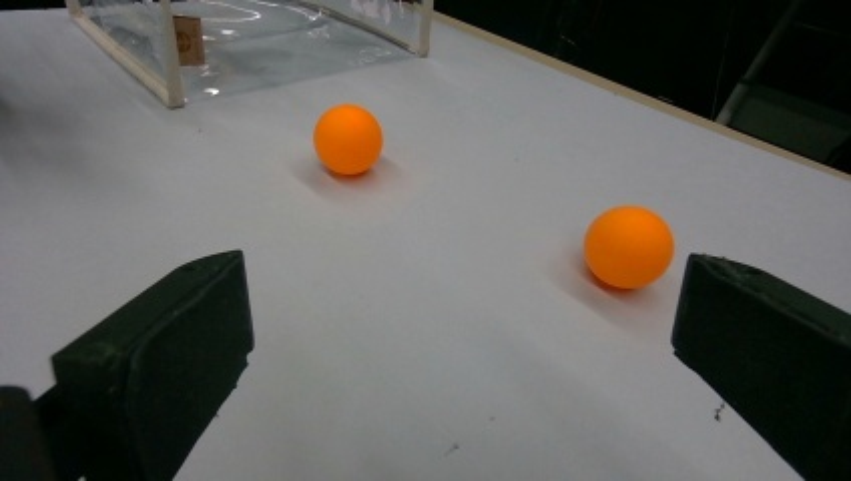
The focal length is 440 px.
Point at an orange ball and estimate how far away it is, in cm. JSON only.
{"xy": [627, 235], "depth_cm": 19.7}
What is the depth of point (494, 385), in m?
0.17
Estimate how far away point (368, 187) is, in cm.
26.0
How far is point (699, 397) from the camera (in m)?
0.18
